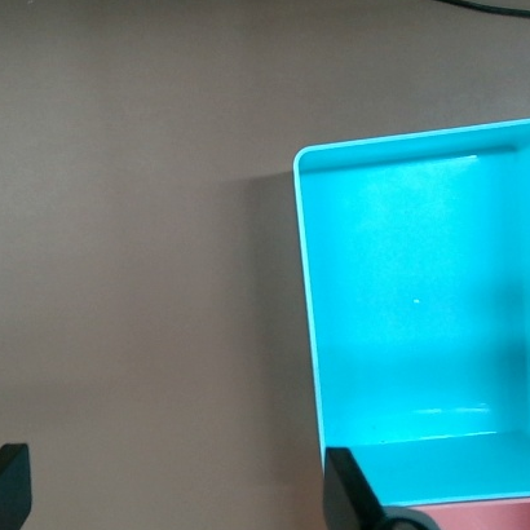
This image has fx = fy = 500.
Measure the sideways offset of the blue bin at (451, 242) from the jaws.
Right by 10 in
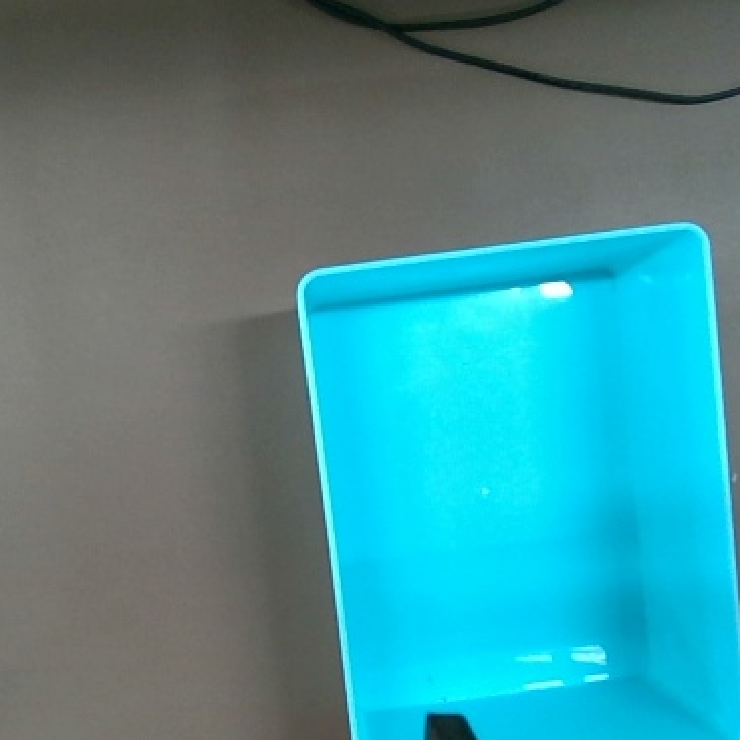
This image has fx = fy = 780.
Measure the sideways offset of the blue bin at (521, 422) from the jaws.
Right by 8 in
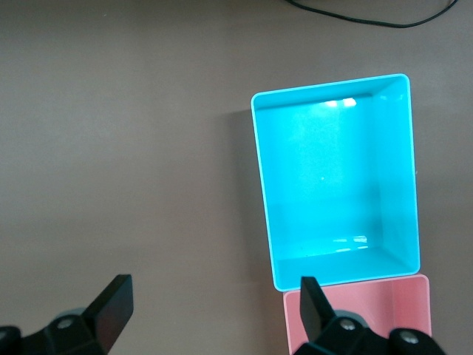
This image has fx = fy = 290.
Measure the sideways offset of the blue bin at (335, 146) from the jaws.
Right by 8 in
